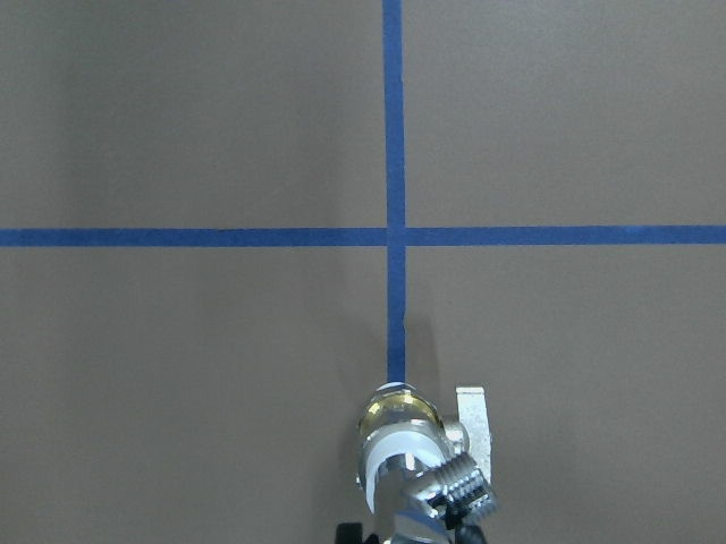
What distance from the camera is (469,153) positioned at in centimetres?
27.9

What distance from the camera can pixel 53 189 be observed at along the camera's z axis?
0.288 m

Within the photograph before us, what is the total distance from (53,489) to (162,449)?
0.226 ft

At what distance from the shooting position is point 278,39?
0.916 ft

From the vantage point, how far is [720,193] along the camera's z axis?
27.6cm

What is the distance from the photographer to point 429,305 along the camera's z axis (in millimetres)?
285

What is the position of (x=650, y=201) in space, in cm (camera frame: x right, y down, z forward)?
(15.3, -3.7, 27.7)

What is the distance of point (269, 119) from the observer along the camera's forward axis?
282mm

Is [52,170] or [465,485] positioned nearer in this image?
[465,485]

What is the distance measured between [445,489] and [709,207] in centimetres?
21.7

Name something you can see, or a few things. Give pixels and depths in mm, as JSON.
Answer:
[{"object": "silver threaded pipe", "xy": [450, 490], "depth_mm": 169}, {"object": "PPR valve", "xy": [398, 428], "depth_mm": 217}]

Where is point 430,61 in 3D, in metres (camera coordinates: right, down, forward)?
(0.036, -0.110, 0.277)

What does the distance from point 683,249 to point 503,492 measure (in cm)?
16.4

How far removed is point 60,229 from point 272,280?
0.398 ft

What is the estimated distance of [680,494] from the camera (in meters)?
0.286

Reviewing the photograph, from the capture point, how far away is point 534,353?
0.933ft

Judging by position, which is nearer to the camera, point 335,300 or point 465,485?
point 465,485
